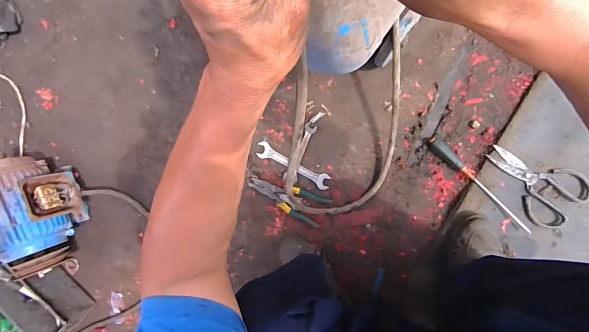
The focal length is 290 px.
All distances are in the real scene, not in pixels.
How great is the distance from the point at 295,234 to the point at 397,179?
0.904 feet

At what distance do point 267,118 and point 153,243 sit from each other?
1.494 ft

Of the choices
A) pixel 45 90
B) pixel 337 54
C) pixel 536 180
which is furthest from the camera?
pixel 45 90

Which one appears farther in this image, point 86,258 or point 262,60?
point 86,258

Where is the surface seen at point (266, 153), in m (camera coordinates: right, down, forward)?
(-0.068, -0.030, 0.706)

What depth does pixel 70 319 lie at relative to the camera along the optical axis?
753mm

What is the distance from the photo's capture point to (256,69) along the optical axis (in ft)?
0.572

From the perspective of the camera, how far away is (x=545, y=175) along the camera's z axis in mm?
593

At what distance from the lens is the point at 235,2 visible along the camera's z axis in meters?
0.137

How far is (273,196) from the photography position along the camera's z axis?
27.46 inches

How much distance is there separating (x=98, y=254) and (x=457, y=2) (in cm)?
103.1

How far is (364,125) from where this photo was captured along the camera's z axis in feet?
2.188

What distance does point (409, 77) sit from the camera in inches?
25.40

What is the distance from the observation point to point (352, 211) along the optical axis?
68.4 centimetres

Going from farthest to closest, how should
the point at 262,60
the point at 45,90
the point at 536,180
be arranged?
the point at 45,90 → the point at 536,180 → the point at 262,60

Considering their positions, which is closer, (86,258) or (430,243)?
(430,243)

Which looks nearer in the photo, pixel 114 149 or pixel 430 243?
pixel 430 243

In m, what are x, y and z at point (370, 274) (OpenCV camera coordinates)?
(0.178, 0.254, 0.680)

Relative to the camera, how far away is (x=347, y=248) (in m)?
0.694

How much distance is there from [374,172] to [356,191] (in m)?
0.061

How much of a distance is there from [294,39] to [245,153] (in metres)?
0.113

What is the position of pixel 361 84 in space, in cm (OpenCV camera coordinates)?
(15.2, -18.5, 65.8)

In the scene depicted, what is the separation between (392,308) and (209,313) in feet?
1.193
